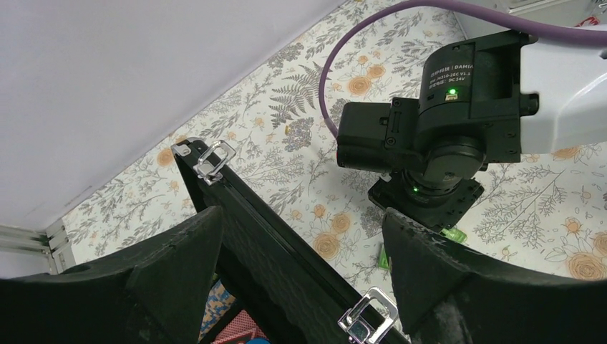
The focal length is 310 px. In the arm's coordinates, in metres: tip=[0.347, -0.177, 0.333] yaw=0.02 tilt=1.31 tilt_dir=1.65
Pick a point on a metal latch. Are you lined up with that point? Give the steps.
Metal latch: pixel (207, 171)
Going straight down, the gripper lands at: (355, 281)
Offset right in the image ≈ -0.107 m
Offset up in the image ≈ 0.073 m
Image right, in the arm's axes = (cos(yaw), sin(yaw)) = (cos(0.02), sin(0.02)) = (1.000, 0.020)
Image up, in the arm's axes = (-sin(yaw), cos(yaw)) = (-0.020, 1.000)
Move = offset right * image right + offset up * image up = -0.107 * (1.000, 0.020) + 0.073 * (-0.020, 1.000) = (-0.108, 0.071) m
New position = tip + move = (0.347, -0.177) + (-0.108, 0.071) = (0.239, -0.106) m
Distance to move = sqrt((-0.108)^2 + 0.071^2) = 0.129 m
Lined up (within 0.02 m)? 0.129 >= 0.02, so no
